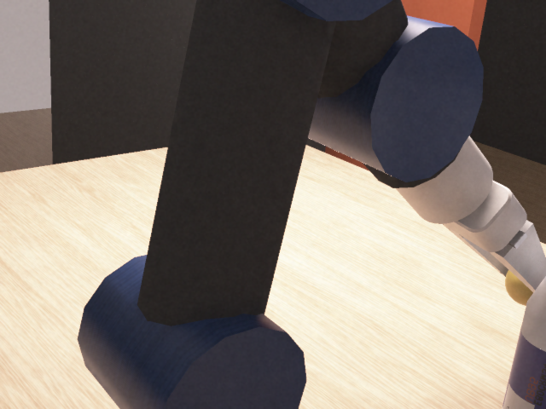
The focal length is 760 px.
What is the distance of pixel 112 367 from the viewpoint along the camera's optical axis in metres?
0.462

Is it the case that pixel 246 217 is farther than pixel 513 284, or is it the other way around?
pixel 513 284

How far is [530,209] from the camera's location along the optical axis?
3.931m

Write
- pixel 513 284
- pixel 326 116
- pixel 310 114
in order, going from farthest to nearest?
pixel 513 284 → pixel 326 116 → pixel 310 114

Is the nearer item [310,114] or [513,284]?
[310,114]

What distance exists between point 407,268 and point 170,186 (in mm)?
593

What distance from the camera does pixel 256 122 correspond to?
409mm

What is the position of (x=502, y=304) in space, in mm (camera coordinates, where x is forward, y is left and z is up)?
(903, -272, -119)

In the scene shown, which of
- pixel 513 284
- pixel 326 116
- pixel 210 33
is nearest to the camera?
pixel 210 33

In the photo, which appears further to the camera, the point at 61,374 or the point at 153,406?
the point at 61,374

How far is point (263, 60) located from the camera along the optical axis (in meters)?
0.399

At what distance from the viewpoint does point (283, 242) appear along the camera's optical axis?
1.016 meters

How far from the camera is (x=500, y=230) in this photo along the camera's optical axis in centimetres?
58.2

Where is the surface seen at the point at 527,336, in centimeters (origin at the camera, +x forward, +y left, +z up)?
(60.1, -20.1, -10.4)

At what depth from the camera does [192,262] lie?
430mm

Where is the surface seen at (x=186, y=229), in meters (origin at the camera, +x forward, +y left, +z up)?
(0.428, 0.049, -0.014)

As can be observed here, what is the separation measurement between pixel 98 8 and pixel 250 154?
1685 millimetres

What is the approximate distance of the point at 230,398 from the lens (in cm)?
44.2

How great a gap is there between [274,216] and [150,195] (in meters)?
0.720

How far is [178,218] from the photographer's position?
1.411 feet

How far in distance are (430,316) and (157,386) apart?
502mm

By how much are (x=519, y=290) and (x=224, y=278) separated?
14.36 inches

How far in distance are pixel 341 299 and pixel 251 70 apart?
521 mm
